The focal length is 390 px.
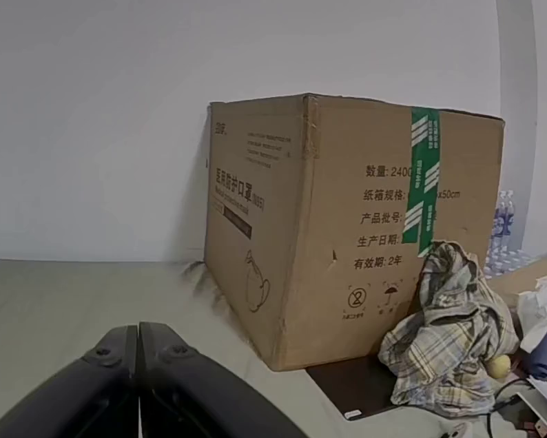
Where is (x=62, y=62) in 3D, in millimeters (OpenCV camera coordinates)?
(-580, -442, 922)

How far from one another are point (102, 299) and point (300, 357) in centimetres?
48.5

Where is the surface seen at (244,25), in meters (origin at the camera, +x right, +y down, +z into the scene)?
(-0.062, -0.591, 1.111)

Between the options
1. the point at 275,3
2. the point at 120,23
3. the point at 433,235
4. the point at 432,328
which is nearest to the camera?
the point at 432,328

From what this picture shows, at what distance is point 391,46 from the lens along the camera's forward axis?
1.343 meters

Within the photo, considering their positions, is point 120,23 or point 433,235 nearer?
point 433,235

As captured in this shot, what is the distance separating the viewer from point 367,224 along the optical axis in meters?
0.706

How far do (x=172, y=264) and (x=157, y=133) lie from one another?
1.322 feet

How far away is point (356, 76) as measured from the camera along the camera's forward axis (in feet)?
4.293

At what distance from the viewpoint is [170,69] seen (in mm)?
1058

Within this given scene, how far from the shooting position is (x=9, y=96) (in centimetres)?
88.3

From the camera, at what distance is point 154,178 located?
1.123 metres

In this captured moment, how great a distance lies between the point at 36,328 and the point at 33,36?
31.74 inches

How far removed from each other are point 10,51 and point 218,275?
88.2 cm

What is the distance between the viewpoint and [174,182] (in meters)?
1.152

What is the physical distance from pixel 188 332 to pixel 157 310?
118 mm

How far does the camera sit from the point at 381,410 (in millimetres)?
629

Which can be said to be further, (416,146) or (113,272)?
(113,272)

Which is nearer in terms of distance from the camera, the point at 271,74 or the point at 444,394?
the point at 444,394

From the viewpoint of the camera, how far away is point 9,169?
0.936 m

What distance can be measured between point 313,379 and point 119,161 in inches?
31.12

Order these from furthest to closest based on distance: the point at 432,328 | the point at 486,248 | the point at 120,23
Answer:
1. the point at 120,23
2. the point at 486,248
3. the point at 432,328

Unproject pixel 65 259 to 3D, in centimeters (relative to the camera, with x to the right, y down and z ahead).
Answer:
(-62.4, 14.0, 108.0)
